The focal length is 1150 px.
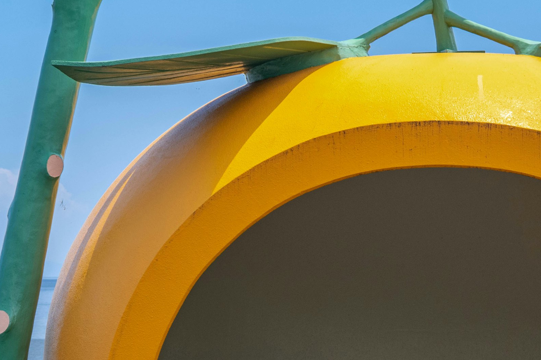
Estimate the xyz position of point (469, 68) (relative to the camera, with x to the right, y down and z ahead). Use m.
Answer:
(1.10, -0.62, 6.36)

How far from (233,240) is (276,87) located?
125 cm

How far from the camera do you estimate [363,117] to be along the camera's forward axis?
237 inches

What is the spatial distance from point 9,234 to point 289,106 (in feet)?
6.01

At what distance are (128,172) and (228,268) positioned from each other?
1829 mm

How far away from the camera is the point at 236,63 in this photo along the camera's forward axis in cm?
671

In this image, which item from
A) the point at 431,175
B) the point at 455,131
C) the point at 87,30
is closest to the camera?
the point at 455,131

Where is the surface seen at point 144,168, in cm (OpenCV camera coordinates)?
(-73, -6, 683)

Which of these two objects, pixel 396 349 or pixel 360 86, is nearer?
pixel 360 86

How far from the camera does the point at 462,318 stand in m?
9.17

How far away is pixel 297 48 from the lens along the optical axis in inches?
260

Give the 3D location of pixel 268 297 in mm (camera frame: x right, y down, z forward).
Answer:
(-13, 920, 9055)

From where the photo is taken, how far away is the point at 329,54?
6727mm

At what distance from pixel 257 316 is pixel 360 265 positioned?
2.95 feet

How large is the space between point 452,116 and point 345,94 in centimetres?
63

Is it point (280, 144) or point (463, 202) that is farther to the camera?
point (463, 202)

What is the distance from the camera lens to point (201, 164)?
630 cm

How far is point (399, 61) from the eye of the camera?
6.53 m

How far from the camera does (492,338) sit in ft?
30.0

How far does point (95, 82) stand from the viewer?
666 cm

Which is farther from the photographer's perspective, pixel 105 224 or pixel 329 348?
pixel 329 348

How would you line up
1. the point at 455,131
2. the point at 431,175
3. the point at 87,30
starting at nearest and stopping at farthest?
the point at 455,131 → the point at 87,30 → the point at 431,175

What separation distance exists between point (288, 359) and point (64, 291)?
8.89 feet
